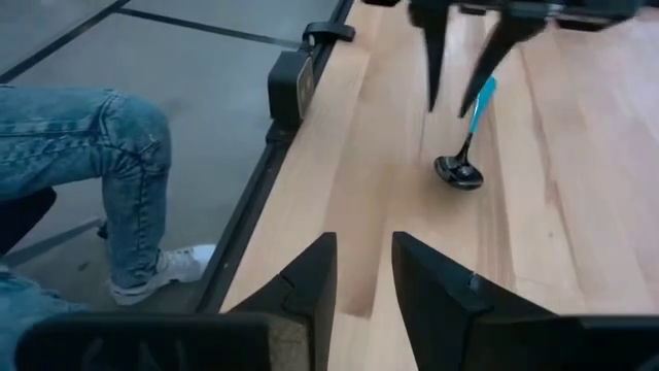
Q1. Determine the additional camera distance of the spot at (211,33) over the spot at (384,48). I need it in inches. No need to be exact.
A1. 58 inches.

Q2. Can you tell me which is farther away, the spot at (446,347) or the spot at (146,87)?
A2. The spot at (146,87).

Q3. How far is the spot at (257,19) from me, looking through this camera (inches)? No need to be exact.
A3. 78 inches.

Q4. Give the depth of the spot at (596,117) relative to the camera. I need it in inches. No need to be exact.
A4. 14 inches.

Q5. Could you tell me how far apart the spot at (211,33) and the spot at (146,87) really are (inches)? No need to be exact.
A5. 21 inches.

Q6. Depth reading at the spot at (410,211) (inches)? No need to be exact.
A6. 10 inches.

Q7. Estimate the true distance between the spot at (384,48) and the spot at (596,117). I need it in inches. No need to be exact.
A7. 9 inches.

